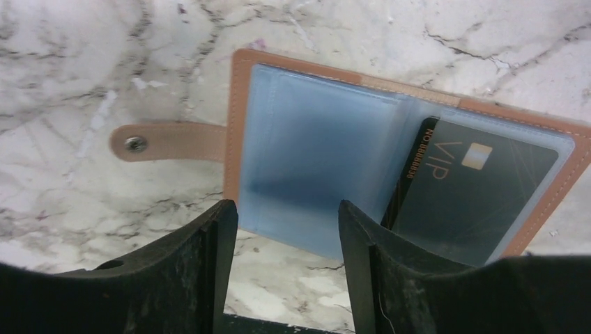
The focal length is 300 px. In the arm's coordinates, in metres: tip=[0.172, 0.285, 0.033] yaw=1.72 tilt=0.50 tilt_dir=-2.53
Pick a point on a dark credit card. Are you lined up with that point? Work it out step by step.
Dark credit card: pixel (466, 191)
Where the gripper would land: (294, 192)
Error right in the image ~ 0.083 m
Error up in the image ~ 0.011 m
Image right, in the arm's axes = (cos(yaw), sin(yaw)) = (cos(1.72), sin(1.72)) = (-0.149, 0.989)
Image up, in the arm's axes = (-sin(yaw), cos(yaw)) = (-0.989, -0.149)
Move = error right * image right + error up * image up = 0.083 * (-0.149, 0.989) + 0.011 * (-0.989, -0.149) = (-0.023, 0.080) m
Target = tip + move = (0.172, 0.285) + (-0.023, 0.080) = (0.149, 0.365) m
Length of the move = sqrt((-0.023)**2 + 0.080**2) = 0.083 m
Lined up (within 0.02 m)? 0.083 >= 0.02, so no
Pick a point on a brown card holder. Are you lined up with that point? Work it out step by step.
Brown card holder: pixel (179, 140)
Where the gripper would land: (294, 192)
Error right in the image ~ -0.066 m
Error up in the image ~ 0.025 m
Image right, in the arm's axes = (cos(yaw), sin(yaw)) = (cos(1.72), sin(1.72)) = (-0.149, 0.989)
Image up, in the arm's axes = (-sin(yaw), cos(yaw)) = (-0.989, -0.149)
Move = error right * image right + error up * image up = -0.066 * (-0.149, 0.989) + 0.025 * (-0.989, -0.149) = (-0.015, -0.069) m
Target = tip + move = (0.172, 0.285) + (-0.015, -0.069) = (0.157, 0.216) m
Length of the move = sqrt((-0.015)**2 + (-0.069)**2) = 0.071 m
Lined up (within 0.02 m)? 0.071 >= 0.02, so no
